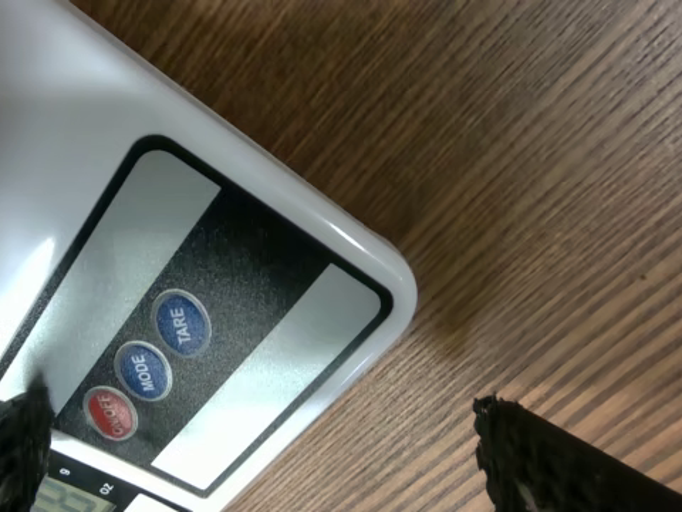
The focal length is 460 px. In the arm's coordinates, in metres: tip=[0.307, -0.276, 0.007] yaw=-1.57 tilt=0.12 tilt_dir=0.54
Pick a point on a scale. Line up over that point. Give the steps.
Scale: pixel (125, 258)
Where the gripper would land: (270, 412)
Error right in the image ≈ -0.026 m
Error up in the image ≈ 0.036 m
Image right, in the arm's axes = (cos(yaw), sin(yaw)) = (cos(-1.57), sin(-1.57)) = (0.001, -1.000)
Image up, in the arm's axes = (-sin(yaw), cos(yaw)) = (1.000, 0.001)
Move = error right * image right + error up * image up = -0.026 * (0.001, -1.000) + 0.036 * (1.000, 0.001) = (0.036, 0.026) m
New position = tip + move = (0.307, -0.276) + (0.036, 0.026) = (0.343, -0.250) m
Distance to move = sqrt(0.036^2 + 0.026^2) = 0.044 m
Lined up to begin with (within 0.02 m)? 0.044 >= 0.02, so no
